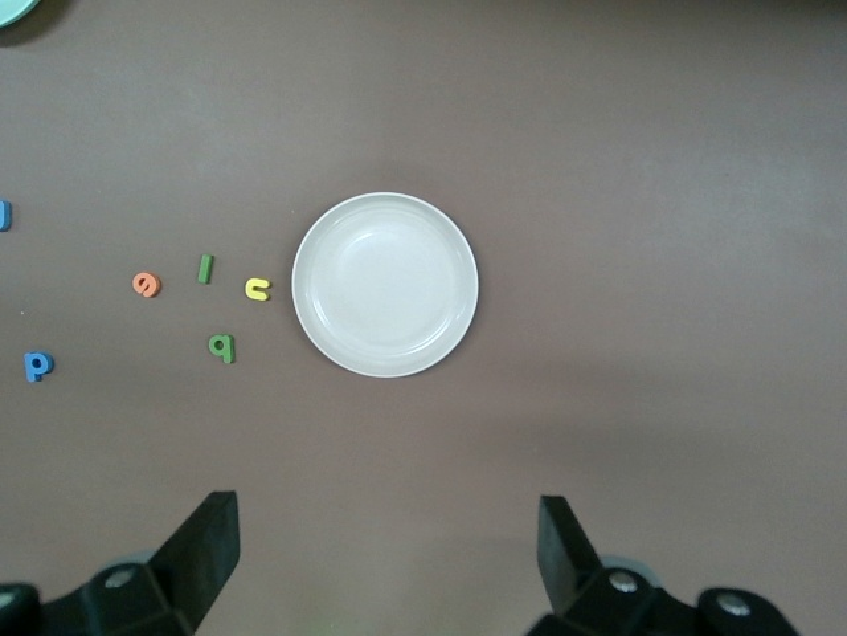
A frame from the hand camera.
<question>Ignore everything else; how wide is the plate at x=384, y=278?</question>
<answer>about 7.7in</answer>
